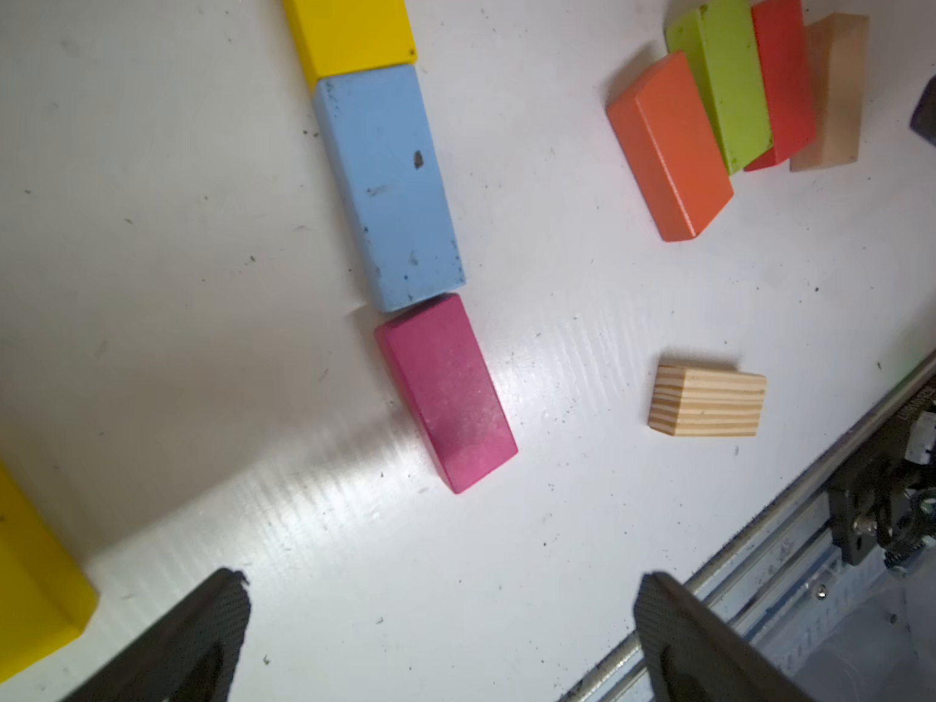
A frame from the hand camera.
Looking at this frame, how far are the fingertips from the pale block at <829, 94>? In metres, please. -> Approximately 0.257 m
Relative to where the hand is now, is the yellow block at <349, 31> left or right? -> Left
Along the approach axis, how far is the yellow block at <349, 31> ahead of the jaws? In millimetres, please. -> Approximately 69 mm
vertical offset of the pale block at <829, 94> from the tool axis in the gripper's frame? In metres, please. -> Up 0.107 m
